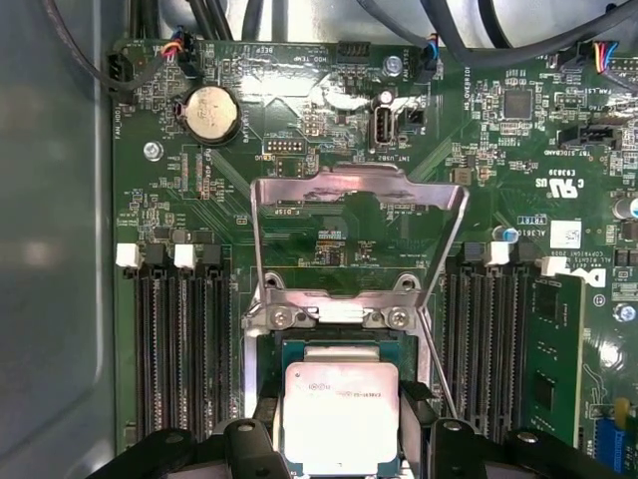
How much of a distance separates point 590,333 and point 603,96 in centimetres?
10.0

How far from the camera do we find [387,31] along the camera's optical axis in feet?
0.56

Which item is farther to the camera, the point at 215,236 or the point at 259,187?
the point at 215,236

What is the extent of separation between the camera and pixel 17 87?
0.11 metres

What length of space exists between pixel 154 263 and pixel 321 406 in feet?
0.27

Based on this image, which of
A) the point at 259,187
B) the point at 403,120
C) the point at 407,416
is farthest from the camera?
the point at 403,120

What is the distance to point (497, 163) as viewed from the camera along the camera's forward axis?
16.2 cm

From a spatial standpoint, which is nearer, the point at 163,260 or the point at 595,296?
the point at 163,260

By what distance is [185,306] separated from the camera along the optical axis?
6.21 inches

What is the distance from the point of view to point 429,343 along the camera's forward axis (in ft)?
0.53

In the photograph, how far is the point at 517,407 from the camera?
0.16 m

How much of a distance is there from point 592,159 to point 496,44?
6.3 cm

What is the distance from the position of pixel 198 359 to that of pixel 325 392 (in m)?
0.05

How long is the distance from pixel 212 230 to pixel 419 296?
0.09m

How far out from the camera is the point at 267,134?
15.8cm

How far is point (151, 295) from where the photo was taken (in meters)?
0.16

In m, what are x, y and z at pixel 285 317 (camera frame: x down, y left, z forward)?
(0.029, 0.013, 0.157)

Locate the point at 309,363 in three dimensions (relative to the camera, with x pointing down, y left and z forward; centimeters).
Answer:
(4.4, 0.3, 14.8)

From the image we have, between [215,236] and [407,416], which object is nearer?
[407,416]

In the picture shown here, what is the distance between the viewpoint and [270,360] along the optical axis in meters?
0.16

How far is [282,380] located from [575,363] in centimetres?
10.3

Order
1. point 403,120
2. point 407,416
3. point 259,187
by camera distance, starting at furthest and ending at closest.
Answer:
point 403,120 → point 407,416 → point 259,187

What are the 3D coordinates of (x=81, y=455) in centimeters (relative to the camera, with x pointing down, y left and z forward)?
(7.6, 8.6, 14.2)
